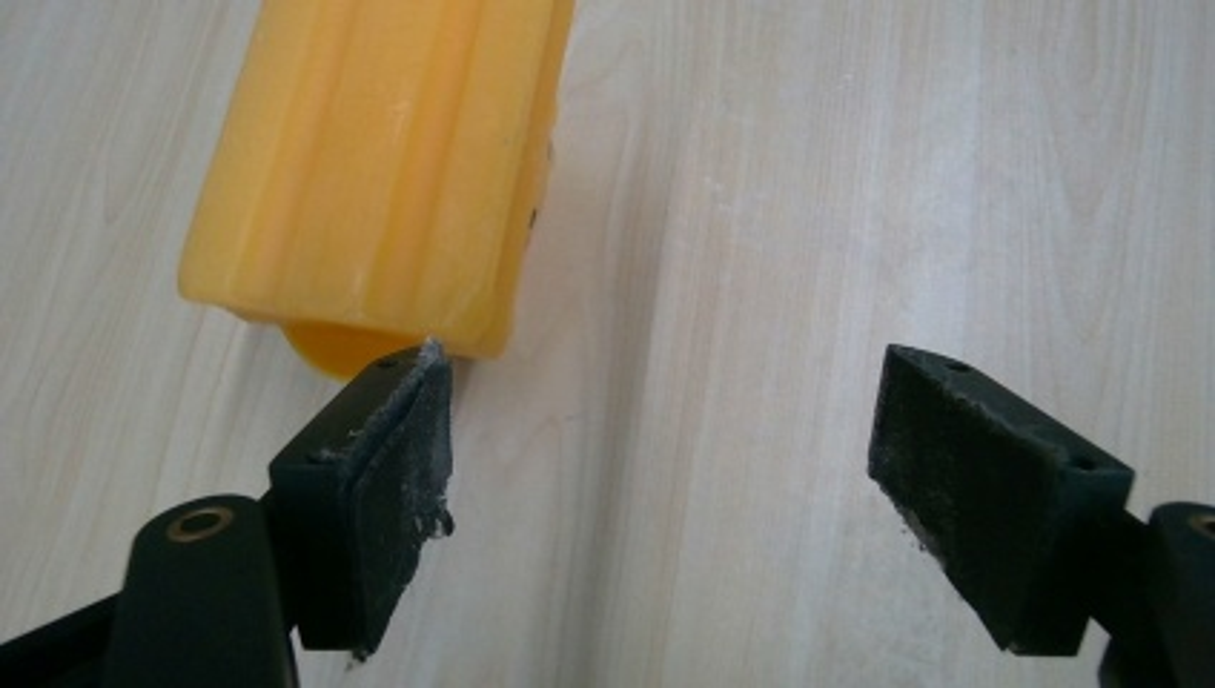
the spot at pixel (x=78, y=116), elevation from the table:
0.0 cm
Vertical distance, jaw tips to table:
9.6 cm
